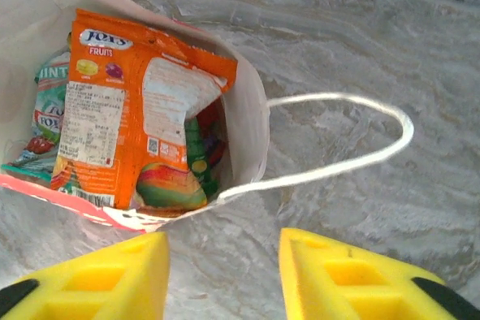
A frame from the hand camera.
> Taking error as where the robot ended minus where it should be, in image x increasing rightward: if it should be at the teal packet at column 47, row 104 but ended at the orange packet at column 131, row 125, is the error positive or negative?
Positive.
> If this photo were printed on thin paper and viewed from the printed side, on which side would the teal packet at column 47, row 104 be: right or left?
Left.
> The orange packet at column 131, row 125 would linger in the frame longest under a pan in which direction, left or right?
Left.
